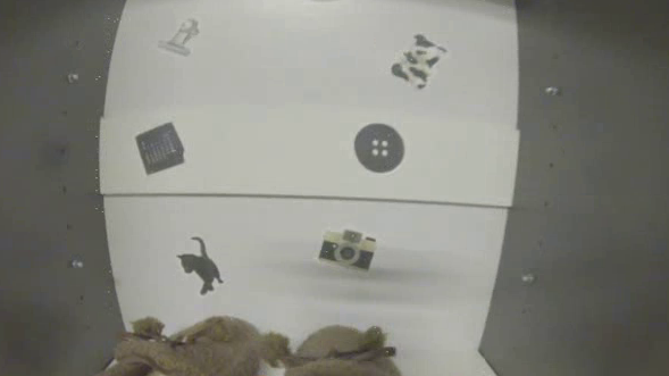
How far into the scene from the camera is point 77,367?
8.09 inches

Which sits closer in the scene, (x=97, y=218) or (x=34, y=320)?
(x=34, y=320)

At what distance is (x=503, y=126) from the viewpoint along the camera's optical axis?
0.282 m

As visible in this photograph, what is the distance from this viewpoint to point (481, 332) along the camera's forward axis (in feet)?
0.977

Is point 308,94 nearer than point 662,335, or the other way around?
point 662,335

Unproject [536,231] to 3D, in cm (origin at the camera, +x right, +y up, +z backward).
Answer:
(14.6, -3.0, -24.0)

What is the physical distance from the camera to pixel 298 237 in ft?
0.937

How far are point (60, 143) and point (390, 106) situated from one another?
0.807 feet

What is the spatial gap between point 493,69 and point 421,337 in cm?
27.4

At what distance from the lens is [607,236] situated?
0.535 feet

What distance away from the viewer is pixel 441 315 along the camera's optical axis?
29.5 centimetres

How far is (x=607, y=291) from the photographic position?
0.154m

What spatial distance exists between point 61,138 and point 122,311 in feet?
0.626

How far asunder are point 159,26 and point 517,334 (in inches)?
16.23

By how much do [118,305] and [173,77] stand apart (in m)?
0.234

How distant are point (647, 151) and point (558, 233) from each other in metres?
0.098

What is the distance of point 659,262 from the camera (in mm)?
119

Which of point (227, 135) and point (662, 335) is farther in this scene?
point (227, 135)

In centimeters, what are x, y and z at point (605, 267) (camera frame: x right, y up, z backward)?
(14.8, -4.2, -15.9)

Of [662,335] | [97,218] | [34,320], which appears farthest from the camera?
[97,218]

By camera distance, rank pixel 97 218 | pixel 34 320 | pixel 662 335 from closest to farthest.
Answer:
1. pixel 662 335
2. pixel 34 320
3. pixel 97 218

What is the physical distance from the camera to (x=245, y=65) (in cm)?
27.3

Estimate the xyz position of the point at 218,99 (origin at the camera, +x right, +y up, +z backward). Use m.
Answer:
(-0.089, 0.082, -0.275)
